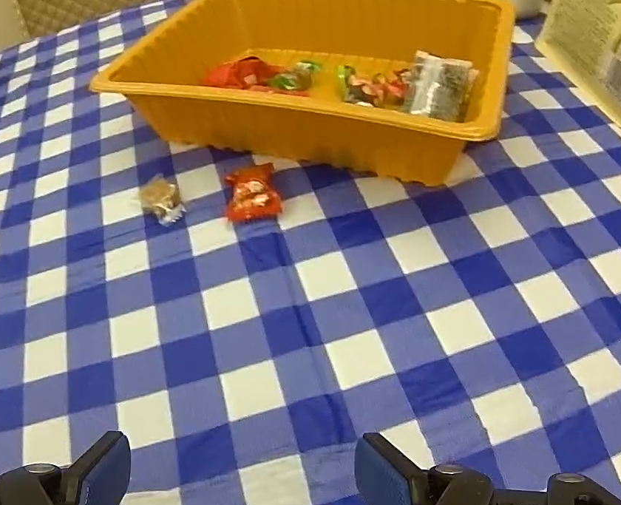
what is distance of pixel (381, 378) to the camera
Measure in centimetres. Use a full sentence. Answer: Pixel (381, 378) sits 25.9 cm from the camera.
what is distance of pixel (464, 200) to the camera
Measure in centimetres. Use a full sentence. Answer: Pixel (464, 200) sits 33.7 cm from the camera.
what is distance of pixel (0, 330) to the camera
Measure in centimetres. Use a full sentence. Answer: Pixel (0, 330) sits 29.9 cm from the camera.
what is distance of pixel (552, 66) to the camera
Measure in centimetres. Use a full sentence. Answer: Pixel (552, 66) sits 45.7 cm from the camera.
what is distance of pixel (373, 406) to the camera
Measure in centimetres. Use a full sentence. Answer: Pixel (373, 406) sits 24.9 cm from the camera.
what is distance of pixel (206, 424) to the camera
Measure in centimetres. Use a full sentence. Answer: Pixel (206, 424) sits 24.9 cm from the camera.
